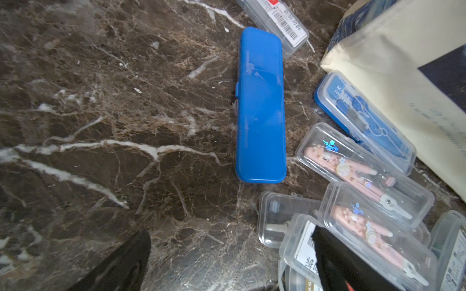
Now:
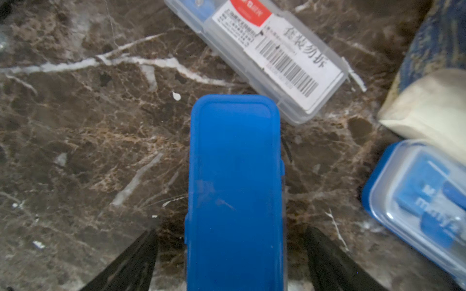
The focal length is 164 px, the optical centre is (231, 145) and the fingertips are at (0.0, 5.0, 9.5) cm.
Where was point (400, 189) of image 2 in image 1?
[329, 87]
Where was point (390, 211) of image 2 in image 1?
[325, 96]
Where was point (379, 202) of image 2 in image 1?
[321, 93]
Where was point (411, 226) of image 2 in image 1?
[333, 103]
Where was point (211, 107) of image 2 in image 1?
[252, 32]
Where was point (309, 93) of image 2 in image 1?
[294, 39]
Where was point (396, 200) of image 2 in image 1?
[327, 91]
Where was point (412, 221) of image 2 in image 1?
[333, 101]
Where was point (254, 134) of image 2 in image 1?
[272, 48]
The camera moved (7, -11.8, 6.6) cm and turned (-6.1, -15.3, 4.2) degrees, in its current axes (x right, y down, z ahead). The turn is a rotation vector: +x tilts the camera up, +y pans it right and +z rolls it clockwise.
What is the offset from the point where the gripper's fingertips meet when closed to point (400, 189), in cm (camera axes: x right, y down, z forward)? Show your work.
In image 1: (329, 87)
Lens distortion: small
With the camera's turn undone = (329, 87) rotated by (6.1, 15.3, -4.2) degrees = (403, 38)
Shift in y = 38 - 189 = -151 px
Pixels from centre = 38 - 145 = -107 px
Depth = (focal length * move down - pixels from centre * move ahead) / shift = (164 * (-11.8) - (-107) * 6.6) / (-151) = (-1935.2 - (-706.2)) / (-151) = -1229 / (-151) = 8.1 cm
Right of the camera = (x - centre x) * depth / focal length = (400 - 231) * 8.1 / 164 = 8.3 cm
Down from the camera = (y - centre y) * depth / focal length = (189 - 145) * 8.1 / 164 = 2.2 cm
Offset = (right, down, depth) - fingertips = (8.3, 2.2, 8.1) - (0.0, 5.0, 9.5) = (8.3, -2.8, -1.4) cm
Is that point where the fingertips would close? no
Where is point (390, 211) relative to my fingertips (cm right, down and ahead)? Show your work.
In image 1: (325, 96)
Lens distortion: small
With the camera's turn undone = (325, 96) rotated by (6.1, 15.3, -4.2) degrees = (397, 51)
Shift in y = 51 - 211 = -160 px
Pixels from centre = 51 - 145 = -94 px
Depth = (focal length * move down - pixels from centre * move ahead) / shift = (164 * (-11.8) - (-94) * 6.6) / (-160) = (-1935.2 - (-620.4)) / (-160) = -1314.8 / (-160) = 8.2 cm
Right of the camera ≈ 8.1 cm
Down from the camera ≈ 3.1 cm
Offset = (right, down, depth) - fingertips = (8.1, 3.1, 8.2) - (0.0, 5.0, 9.5) = (8.1, -1.9, -1.3) cm
Is that point where the fingertips would close? no
